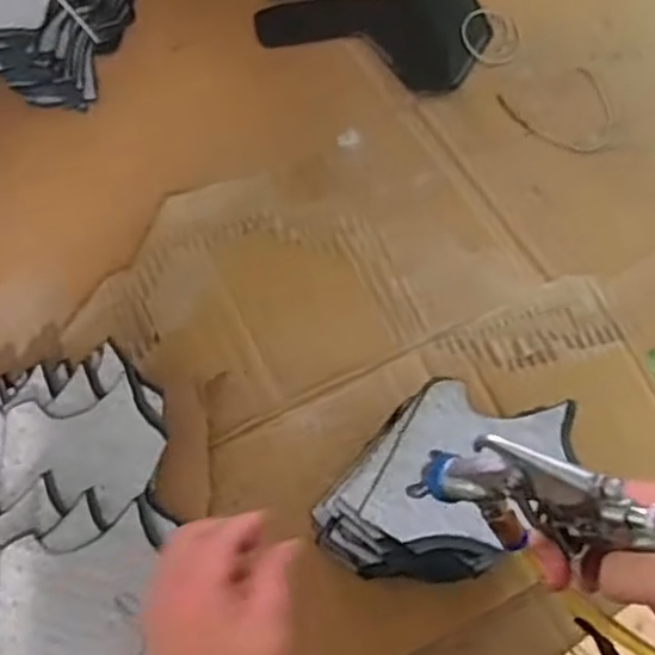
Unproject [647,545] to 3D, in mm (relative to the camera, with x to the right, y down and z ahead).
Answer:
(150, 102, 383)

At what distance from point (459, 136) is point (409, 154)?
43 mm

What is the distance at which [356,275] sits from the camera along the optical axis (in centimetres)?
59.7

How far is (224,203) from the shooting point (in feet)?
1.983

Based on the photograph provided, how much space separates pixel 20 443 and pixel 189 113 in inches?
10.97

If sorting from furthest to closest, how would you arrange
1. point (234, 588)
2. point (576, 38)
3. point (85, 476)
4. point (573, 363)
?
1. point (576, 38)
2. point (573, 363)
3. point (85, 476)
4. point (234, 588)

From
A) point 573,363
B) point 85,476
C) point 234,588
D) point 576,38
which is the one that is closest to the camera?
point 234,588

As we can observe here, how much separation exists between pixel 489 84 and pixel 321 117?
139 millimetres

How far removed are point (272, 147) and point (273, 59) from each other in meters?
0.080

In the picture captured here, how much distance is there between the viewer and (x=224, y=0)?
2.145ft

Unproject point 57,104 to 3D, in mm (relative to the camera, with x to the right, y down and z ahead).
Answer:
(-215, -179, 621)

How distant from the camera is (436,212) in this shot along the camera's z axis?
2.018ft

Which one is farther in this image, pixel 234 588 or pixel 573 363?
pixel 573 363

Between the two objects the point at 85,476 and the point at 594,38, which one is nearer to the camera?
the point at 85,476

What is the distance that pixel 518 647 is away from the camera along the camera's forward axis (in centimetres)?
55.2

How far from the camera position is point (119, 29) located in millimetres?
630

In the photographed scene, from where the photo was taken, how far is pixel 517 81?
0.641m

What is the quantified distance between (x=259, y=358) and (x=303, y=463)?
0.265 ft

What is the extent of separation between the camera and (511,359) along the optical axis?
1.920ft

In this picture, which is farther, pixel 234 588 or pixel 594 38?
pixel 594 38

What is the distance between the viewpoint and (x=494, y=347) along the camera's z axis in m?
0.588

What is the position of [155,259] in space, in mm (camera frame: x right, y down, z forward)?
(-129, -52, 591)

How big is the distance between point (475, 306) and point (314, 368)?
13.0 centimetres
